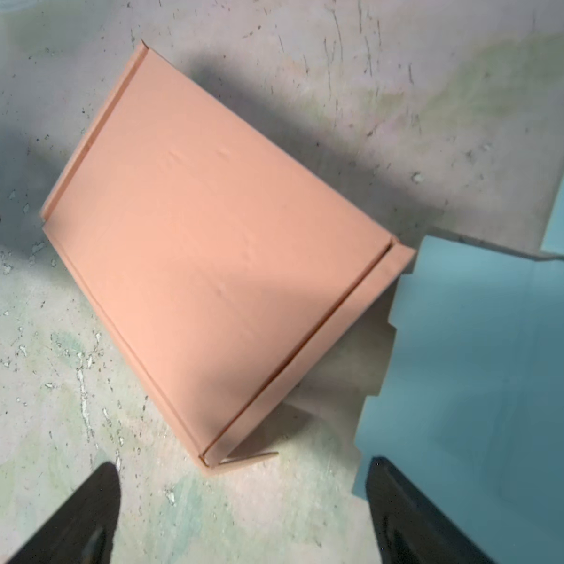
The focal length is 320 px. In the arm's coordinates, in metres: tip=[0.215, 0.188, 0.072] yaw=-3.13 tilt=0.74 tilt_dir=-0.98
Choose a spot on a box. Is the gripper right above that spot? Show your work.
Box: at (227, 265)
Going straight down, the gripper lands at: (294, 426)
Offset right in the picture ≈ -0.009 m
Offset up in the picture ≈ 0.063 m
Picture right, in the arm's axes = (cos(yaw), sin(yaw)) = (cos(-3.13), sin(-3.13)) = (-1.000, -0.012)
Picture up, in the arm's axes = (-sin(yaw), cos(yaw)) = (0.012, -1.000)
Move = offset right * picture right + offset up * picture up = -0.009 * (-1.000, -0.012) + 0.063 * (0.012, -1.000) = (0.010, -0.063) m
Goal = tip + move = (0.215, 0.188) + (0.010, -0.063) = (0.225, 0.125) m
Length of the move = sqrt(0.010^2 + (-0.063)^2) = 0.064 m
Lined up (within 0.02 m)? 0.064 >= 0.02, so no
